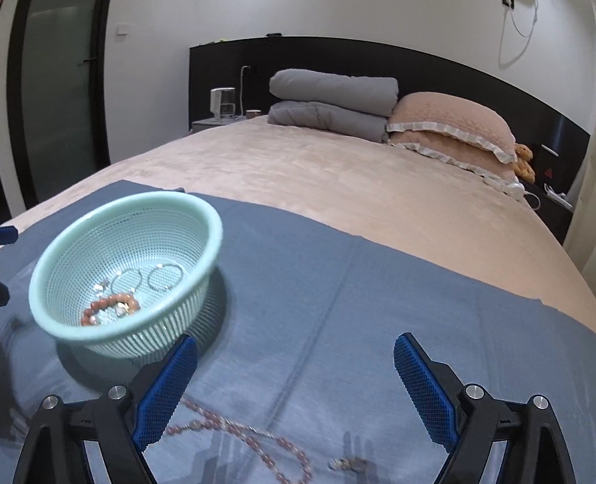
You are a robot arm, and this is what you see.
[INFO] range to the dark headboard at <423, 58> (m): 1.120
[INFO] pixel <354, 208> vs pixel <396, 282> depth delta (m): 0.168
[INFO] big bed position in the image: <336, 184>
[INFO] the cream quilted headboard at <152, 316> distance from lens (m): Not in the image
